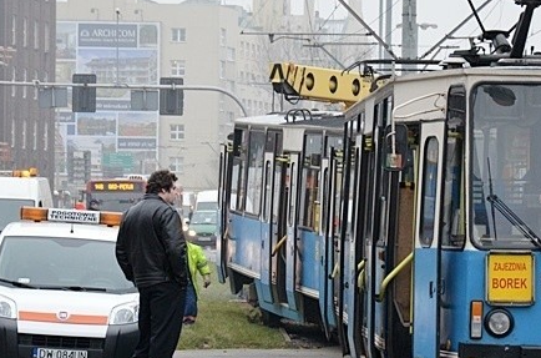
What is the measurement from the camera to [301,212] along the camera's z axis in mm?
23324

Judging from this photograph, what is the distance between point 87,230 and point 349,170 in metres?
3.15

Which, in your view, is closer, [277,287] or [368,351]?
[368,351]

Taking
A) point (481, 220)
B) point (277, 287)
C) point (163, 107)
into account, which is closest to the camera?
point (481, 220)

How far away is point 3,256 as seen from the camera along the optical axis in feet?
58.4

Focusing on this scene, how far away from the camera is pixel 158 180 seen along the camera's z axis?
49.8 ft

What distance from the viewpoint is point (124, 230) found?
585 inches

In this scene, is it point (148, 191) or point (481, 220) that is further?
point (148, 191)

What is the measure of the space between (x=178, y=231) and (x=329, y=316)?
554 cm

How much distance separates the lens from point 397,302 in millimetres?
13913

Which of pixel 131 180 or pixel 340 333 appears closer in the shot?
pixel 340 333

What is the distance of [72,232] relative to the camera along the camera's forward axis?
1832 cm

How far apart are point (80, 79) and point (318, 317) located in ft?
98.7

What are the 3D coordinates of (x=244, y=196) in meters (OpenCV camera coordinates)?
(-0.41, 0.28, 28.19)

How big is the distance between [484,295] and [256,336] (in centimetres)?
1149

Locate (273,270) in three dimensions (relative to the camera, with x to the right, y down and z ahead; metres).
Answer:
(0.04, 1.29, 24.70)

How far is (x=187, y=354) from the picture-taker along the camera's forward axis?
20588 millimetres

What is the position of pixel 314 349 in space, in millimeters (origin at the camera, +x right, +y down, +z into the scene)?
(554, 2143, 21834)

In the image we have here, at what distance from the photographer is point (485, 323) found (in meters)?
12.4

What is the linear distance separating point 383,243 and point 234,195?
15.2m

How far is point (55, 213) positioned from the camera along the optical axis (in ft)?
61.0

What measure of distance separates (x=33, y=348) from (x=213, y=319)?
10117mm

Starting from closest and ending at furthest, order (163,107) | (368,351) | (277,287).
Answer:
(368,351) → (277,287) → (163,107)
